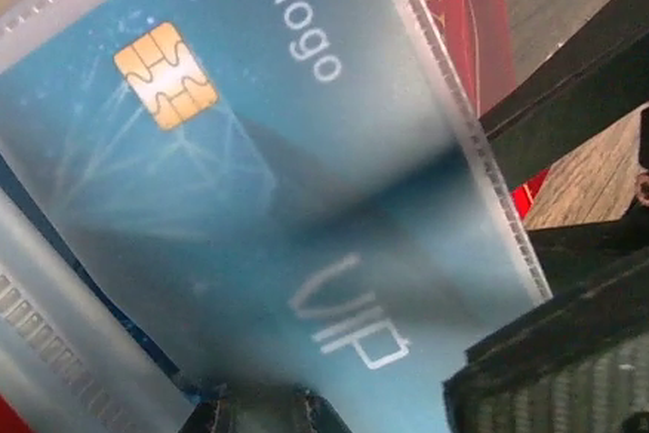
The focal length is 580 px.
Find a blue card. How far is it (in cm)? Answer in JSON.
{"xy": [233, 143], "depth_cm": 7.4}
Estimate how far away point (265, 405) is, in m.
0.093
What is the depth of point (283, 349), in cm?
8.8
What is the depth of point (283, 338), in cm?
8.7
